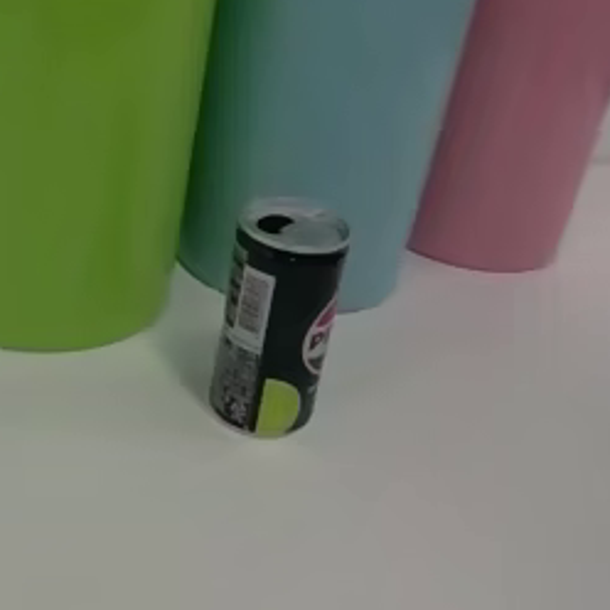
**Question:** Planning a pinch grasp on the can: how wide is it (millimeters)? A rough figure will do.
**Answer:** around 50 mm

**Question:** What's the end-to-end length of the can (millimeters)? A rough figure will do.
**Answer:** around 111 mm

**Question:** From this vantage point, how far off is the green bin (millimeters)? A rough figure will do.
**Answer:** around 429 mm

